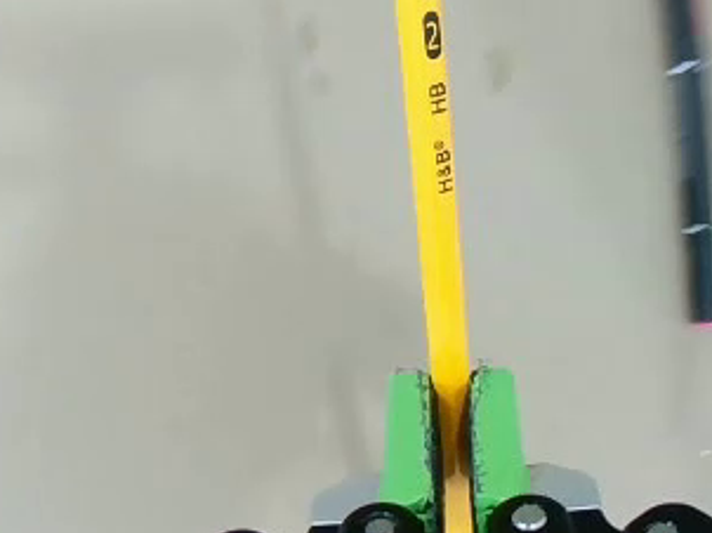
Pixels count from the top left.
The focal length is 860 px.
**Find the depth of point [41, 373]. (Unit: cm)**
Roughly 26.1 centimeters

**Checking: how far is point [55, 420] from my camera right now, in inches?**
Roughly 10.4 inches

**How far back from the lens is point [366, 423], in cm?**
Roughly 27.2 centimeters

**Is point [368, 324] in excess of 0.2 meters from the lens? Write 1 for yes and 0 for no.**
1

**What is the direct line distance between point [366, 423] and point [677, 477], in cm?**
Roughly 11.4 centimeters

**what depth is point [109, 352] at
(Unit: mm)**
Roughly 261 millimeters

